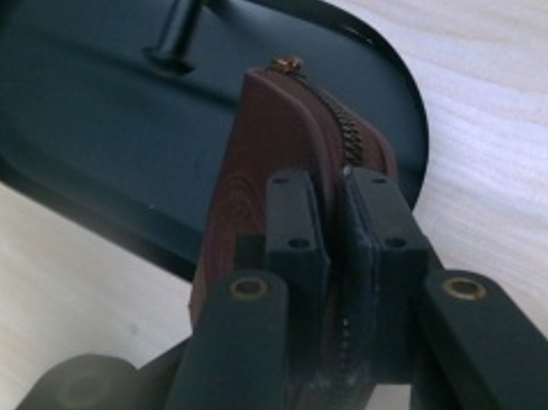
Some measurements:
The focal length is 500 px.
**Question:** Distance, the spot at (393, 337) to the spot at (189, 257)?
A: 171.3 cm
B: 42.1 cm
C: 84.9 cm
D: 20.9 cm
**Answer:** D

**Question:** Which is the more distant of the spot at (145, 301) and the spot at (393, 337)?
A: the spot at (145, 301)
B: the spot at (393, 337)
**Answer:** A

**Question:** How far away from the viewer does the spot at (189, 257) sit?
A: 28.0 cm
B: 12.3 cm
C: 8.1 cm
D: 18.5 cm
**Answer:** A

**Question:** Give me the depth of the spot at (33, 333).
A: 148.3 cm
B: 30.8 cm
C: 67.6 cm
**Answer:** B

